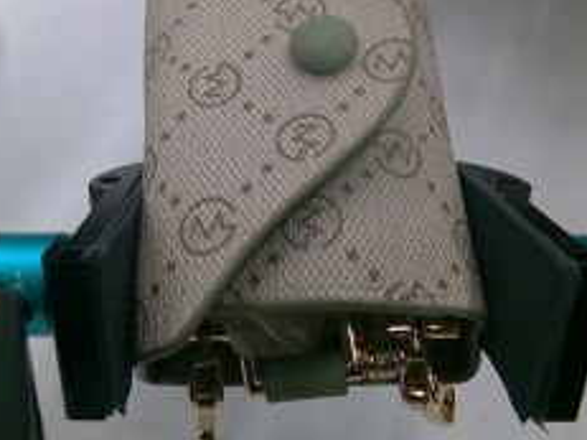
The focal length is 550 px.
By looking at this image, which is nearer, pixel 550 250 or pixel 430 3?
pixel 550 250

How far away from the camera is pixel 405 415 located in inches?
6.49

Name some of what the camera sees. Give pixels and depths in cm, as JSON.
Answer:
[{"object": "grey patterned key pouch", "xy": [301, 133], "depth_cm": 9.0}]

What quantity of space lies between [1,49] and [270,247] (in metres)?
0.22

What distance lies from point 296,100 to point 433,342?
47 mm

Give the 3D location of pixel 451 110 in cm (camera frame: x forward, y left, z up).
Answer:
(24.1, -6.8, 4.7)

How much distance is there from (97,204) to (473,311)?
0.208ft

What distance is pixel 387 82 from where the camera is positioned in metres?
0.09

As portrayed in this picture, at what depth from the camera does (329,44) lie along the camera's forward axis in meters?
0.09

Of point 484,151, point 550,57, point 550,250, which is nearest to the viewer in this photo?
point 550,250

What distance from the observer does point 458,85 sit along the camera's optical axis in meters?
0.25

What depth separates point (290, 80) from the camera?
0.308 feet

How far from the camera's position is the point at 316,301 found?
3.33 inches

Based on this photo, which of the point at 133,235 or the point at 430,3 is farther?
the point at 430,3

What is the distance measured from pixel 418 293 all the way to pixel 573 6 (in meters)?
0.27

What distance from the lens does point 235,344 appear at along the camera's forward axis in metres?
0.09

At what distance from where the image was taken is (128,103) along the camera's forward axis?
23.4cm

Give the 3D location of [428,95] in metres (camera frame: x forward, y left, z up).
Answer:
(0.102, -0.024, 0.023)
